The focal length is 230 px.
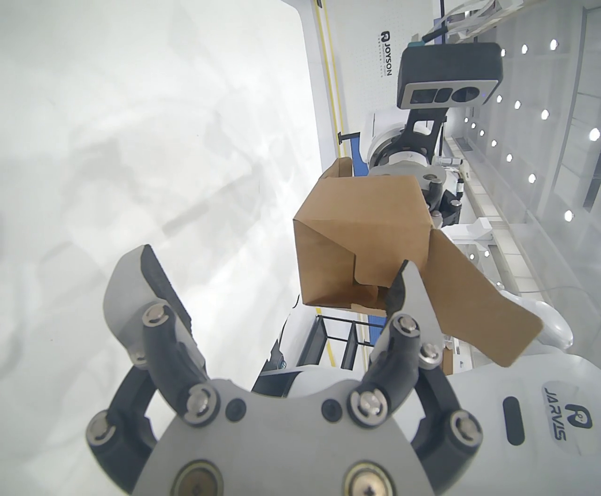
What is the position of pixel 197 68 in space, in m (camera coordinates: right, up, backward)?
(-0.106, 0.217, -0.255)

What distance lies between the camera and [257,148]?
0.376 metres

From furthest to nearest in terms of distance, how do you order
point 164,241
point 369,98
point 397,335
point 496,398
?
point 369,98
point 496,398
point 164,241
point 397,335

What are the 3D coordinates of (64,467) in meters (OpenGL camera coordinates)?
(-0.178, -0.172, -0.152)

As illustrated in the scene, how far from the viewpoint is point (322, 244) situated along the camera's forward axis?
0.151 metres

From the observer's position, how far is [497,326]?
0.103 m

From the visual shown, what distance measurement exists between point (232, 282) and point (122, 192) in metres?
0.188

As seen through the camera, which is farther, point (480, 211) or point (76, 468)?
point (480, 211)

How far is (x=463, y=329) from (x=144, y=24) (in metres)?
0.358

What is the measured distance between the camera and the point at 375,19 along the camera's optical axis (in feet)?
6.495

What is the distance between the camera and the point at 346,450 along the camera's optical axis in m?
0.049

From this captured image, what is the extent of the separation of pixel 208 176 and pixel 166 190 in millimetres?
65

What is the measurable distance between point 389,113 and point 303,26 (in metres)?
2.350

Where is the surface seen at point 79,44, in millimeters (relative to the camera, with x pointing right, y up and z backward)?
(-161, 160, -151)

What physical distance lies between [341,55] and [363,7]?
430mm

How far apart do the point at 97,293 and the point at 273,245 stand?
30.2 cm

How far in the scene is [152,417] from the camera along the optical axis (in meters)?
0.228

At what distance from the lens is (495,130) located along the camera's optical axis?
495.4 cm

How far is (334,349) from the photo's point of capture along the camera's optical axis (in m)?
2.809

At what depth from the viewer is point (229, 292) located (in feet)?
1.096

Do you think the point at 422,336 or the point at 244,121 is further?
the point at 244,121

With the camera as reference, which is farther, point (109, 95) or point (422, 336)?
point (109, 95)

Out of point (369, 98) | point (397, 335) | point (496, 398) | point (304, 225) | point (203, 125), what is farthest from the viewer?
point (369, 98)
